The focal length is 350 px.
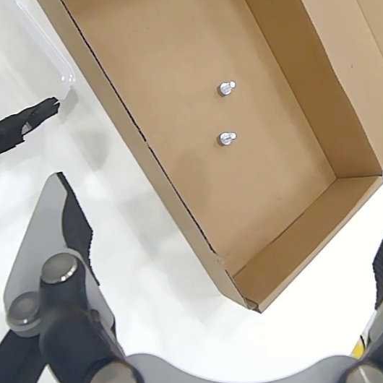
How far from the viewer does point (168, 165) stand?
1.104 feet

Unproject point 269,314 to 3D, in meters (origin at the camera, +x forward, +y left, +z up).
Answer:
(0.386, -0.081, -0.134)

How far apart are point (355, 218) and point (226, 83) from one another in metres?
0.25

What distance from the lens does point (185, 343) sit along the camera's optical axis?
1.142ft

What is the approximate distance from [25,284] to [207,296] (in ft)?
0.92

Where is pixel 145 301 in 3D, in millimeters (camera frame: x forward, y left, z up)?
(334, 40, -97)

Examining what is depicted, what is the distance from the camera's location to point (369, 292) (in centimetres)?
44.9

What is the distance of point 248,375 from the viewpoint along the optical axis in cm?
37.4

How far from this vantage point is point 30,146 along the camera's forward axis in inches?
11.77

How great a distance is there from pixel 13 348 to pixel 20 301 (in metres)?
0.01

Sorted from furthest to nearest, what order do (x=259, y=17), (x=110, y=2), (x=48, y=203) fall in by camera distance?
(x=259, y=17) > (x=110, y=2) > (x=48, y=203)

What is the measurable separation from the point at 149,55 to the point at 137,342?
0.26 meters

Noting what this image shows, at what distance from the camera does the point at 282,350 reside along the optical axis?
39.1 cm

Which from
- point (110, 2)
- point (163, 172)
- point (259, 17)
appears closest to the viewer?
point (163, 172)

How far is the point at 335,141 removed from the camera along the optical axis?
0.39 meters

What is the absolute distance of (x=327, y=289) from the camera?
0.42 m

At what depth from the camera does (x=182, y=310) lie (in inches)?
13.66

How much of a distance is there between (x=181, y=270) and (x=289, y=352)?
0.535 ft

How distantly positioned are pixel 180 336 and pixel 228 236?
0.10 m

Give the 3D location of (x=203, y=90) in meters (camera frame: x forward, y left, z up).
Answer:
(0.351, -0.009, 0.099)

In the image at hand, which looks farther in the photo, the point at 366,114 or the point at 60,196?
the point at 366,114

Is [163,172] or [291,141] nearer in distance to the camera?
[163,172]

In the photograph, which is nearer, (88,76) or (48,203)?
(48,203)
